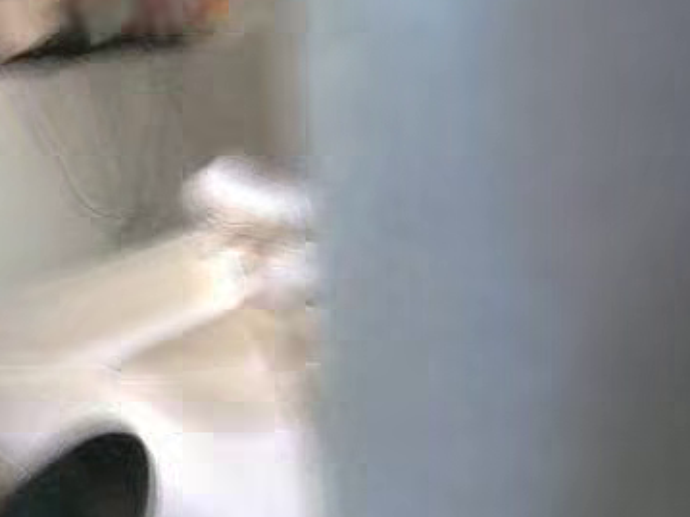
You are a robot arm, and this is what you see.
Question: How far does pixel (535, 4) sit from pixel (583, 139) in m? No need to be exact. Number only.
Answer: 0.01

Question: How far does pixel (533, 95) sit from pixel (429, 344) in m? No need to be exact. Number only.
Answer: 0.02

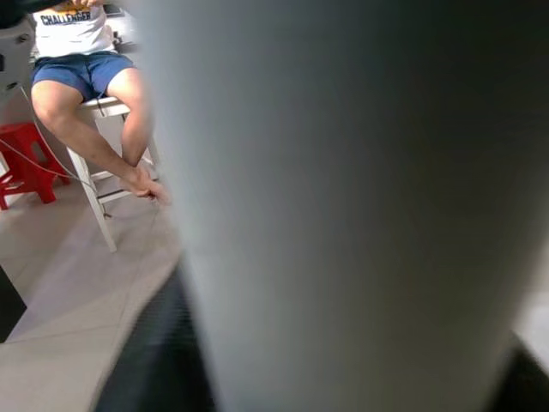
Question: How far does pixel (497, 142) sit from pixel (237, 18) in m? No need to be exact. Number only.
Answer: 0.05

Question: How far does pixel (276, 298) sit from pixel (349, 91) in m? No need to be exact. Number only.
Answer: 0.04

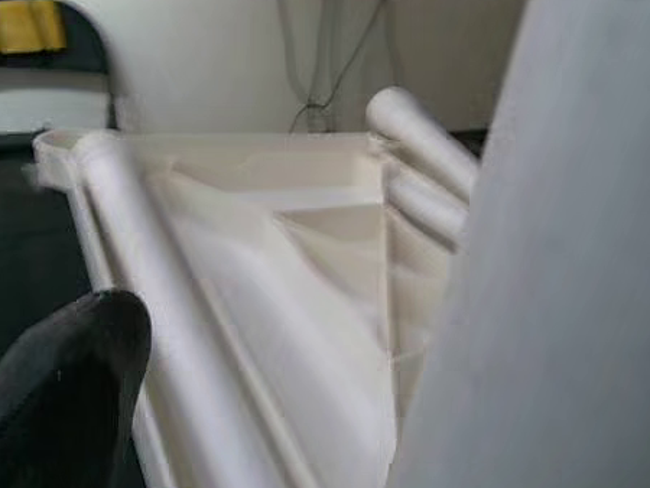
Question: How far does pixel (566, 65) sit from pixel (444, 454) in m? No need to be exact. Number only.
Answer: 0.06

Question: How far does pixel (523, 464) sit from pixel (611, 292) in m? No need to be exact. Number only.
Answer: 0.02

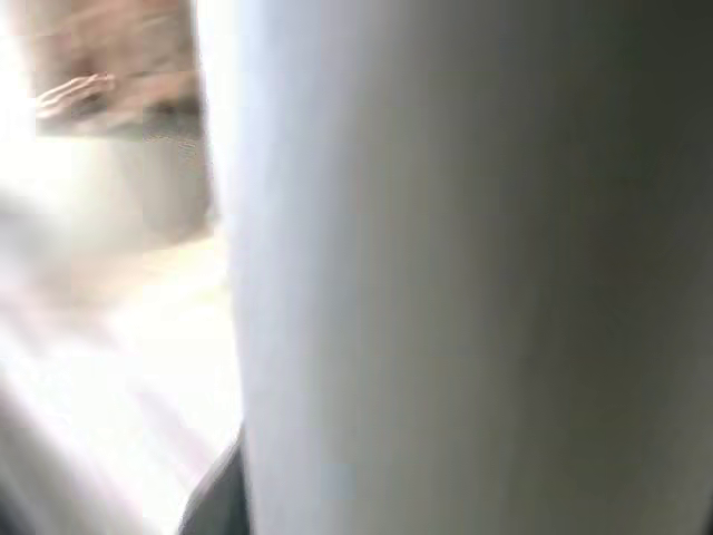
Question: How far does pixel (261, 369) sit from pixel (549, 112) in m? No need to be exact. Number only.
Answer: 0.04

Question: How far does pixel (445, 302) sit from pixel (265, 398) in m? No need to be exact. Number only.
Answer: 0.03

